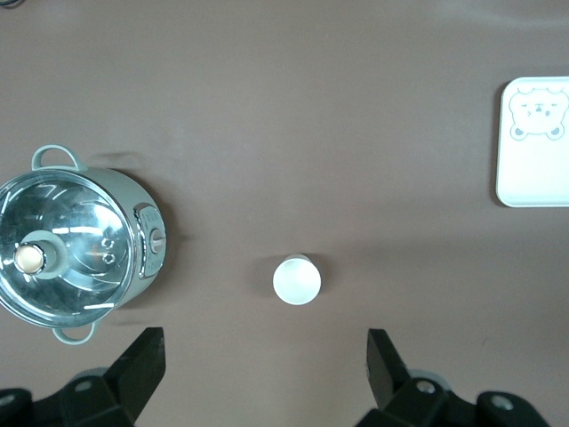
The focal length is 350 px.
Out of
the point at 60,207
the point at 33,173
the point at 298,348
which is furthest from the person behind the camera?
the point at 298,348

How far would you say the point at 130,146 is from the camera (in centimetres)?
62.2

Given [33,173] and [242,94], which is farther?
[242,94]

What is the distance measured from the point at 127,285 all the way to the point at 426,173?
530mm

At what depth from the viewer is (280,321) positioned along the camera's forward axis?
65.2cm

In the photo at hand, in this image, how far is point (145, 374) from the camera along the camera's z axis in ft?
0.431

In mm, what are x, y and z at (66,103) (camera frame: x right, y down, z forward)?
(-399, -205, 617)

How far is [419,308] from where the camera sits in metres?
0.641

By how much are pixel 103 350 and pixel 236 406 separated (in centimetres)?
28.3

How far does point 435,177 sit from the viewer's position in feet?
2.017

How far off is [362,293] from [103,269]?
0.454 metres

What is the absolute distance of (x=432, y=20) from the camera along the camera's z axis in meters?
0.586

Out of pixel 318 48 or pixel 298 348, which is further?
pixel 298 348

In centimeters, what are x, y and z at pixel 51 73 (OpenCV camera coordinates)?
(-42.3, -25.8, 61.1)

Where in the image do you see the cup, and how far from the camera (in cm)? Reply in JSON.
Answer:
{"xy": [297, 279], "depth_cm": 54.8}

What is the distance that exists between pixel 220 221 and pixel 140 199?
0.143 m

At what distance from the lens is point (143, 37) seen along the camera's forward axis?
0.601m

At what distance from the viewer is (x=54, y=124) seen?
622 mm
